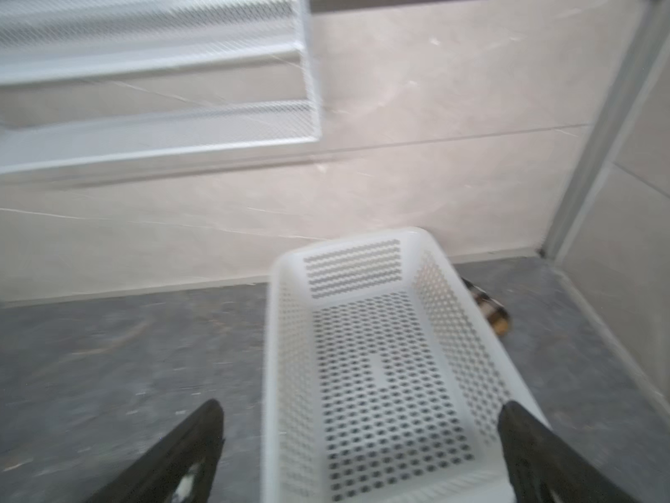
the white perforated basket located at <279, 349> distance (gripper tips) ... 277mm
